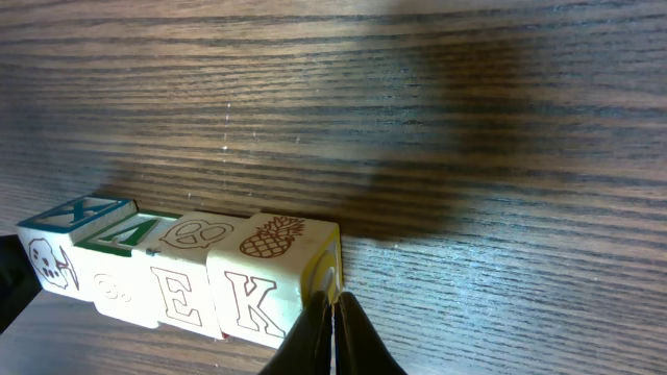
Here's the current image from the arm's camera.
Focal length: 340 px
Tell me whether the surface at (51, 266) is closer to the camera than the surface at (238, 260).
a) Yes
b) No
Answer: b) No
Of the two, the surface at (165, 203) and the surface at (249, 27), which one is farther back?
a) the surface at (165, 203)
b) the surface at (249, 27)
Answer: a) the surface at (165, 203)
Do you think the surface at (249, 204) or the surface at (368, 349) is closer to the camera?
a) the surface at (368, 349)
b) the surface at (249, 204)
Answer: a) the surface at (368, 349)
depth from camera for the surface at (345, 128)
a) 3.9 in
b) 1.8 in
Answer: a) 3.9 in
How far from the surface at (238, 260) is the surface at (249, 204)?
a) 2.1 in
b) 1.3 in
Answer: b) 1.3 in
